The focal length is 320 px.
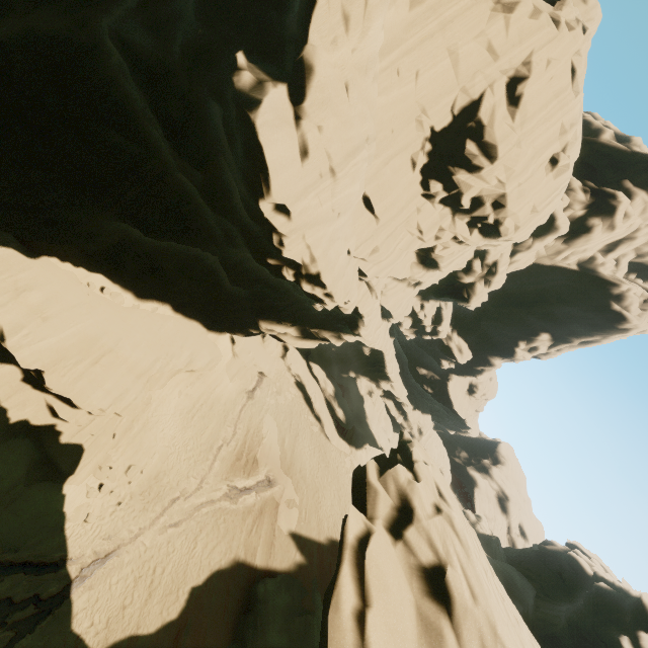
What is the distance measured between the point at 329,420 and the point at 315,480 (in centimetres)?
839

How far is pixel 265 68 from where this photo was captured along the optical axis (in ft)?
24.3

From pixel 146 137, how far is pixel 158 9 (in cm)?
357

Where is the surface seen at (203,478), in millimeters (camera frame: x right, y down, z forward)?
(-8904, 11363, 23844)

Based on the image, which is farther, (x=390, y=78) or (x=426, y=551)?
(x=390, y=78)

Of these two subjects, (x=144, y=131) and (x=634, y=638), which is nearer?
(x=144, y=131)

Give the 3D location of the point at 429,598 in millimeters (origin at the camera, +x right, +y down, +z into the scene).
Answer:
(2258, 5866, 6914)

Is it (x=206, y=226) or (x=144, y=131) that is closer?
(x=144, y=131)

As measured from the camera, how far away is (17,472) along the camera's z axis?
15.2 meters

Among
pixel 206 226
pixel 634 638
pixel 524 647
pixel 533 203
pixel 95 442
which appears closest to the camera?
pixel 524 647

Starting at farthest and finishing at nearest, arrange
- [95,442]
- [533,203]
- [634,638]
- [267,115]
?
[634,638] → [533,203] → [95,442] → [267,115]

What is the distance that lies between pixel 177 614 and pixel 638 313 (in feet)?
170

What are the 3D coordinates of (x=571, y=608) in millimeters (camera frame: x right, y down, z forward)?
(23471, 26927, 30719)

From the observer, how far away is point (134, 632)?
1594 centimetres

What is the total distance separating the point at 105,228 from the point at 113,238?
1.79 metres

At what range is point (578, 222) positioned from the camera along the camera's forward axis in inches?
1243

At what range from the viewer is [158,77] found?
8227mm

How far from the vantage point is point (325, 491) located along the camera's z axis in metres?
31.7

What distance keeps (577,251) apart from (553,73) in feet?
79.1

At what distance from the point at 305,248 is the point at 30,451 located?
17.2m

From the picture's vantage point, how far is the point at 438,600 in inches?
273

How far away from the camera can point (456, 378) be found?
176 feet

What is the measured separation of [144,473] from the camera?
20719 millimetres
